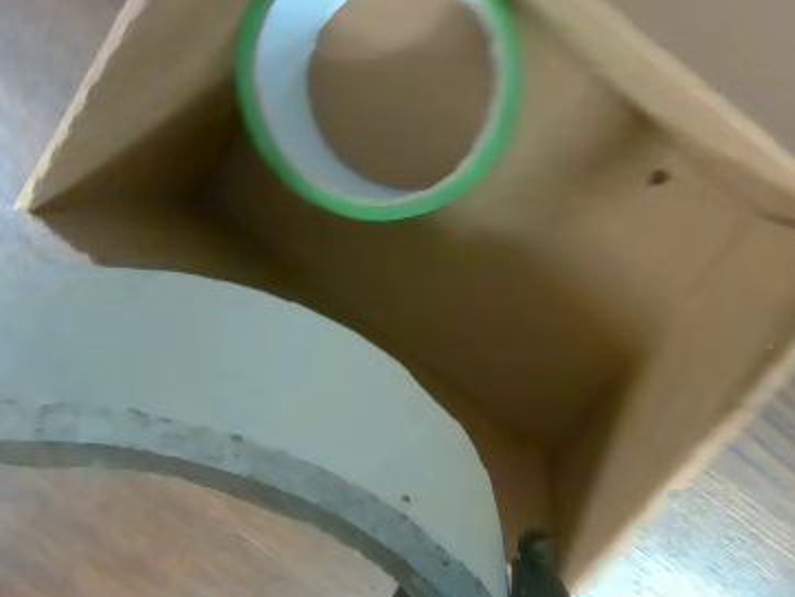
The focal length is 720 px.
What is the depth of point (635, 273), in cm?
28.2
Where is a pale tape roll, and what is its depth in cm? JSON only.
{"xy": [165, 387], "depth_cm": 6.4}
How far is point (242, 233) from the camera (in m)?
0.29
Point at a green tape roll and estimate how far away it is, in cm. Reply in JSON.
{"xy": [275, 71], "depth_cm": 23.9}
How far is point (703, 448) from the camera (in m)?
0.19
